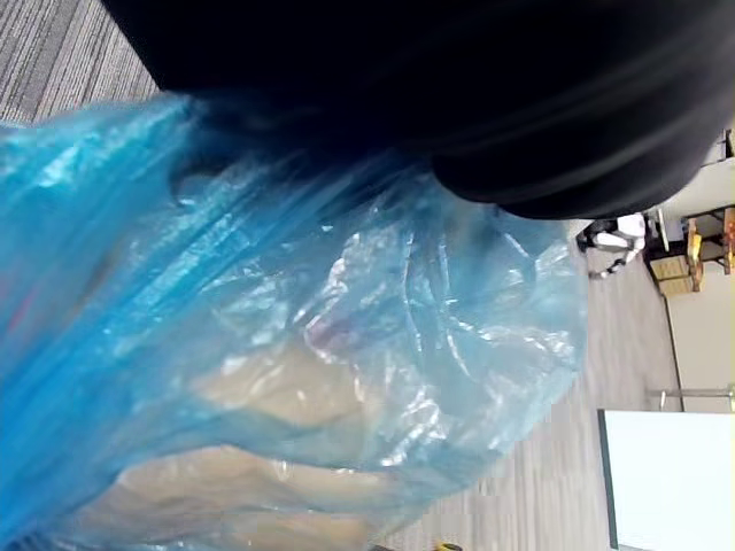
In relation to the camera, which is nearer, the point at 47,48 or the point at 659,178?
the point at 659,178

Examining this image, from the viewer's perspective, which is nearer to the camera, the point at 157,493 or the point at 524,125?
the point at 524,125

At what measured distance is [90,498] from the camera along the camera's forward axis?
0.331ft

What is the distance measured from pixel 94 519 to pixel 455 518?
113.9 centimetres

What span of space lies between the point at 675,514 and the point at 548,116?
2.828 metres

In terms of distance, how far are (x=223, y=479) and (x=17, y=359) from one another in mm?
67

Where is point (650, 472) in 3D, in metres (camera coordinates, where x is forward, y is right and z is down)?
(2.066, 1.642, 1.106)

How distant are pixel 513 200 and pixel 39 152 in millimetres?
127

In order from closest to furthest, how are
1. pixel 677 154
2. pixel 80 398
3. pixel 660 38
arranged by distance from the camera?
1. pixel 660 38
2. pixel 677 154
3. pixel 80 398

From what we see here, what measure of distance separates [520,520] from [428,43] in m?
1.596

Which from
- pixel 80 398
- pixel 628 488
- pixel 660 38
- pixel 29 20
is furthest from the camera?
pixel 628 488

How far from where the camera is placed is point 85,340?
0.094 meters

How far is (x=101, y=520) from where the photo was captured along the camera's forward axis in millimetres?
105

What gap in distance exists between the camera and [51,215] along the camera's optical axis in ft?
0.303

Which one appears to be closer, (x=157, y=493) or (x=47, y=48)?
(x=157, y=493)

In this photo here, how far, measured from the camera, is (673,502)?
1.956 meters

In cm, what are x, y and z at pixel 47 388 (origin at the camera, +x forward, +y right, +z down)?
(8.9, -8.5, 2.6)

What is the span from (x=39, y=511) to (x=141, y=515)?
0.028 meters

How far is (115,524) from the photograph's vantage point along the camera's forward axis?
10.7 centimetres

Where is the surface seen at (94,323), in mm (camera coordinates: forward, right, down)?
(95, -76, 10)

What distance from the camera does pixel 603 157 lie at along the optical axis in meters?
0.069

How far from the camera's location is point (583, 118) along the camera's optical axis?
0.062 m

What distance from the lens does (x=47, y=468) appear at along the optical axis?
91mm
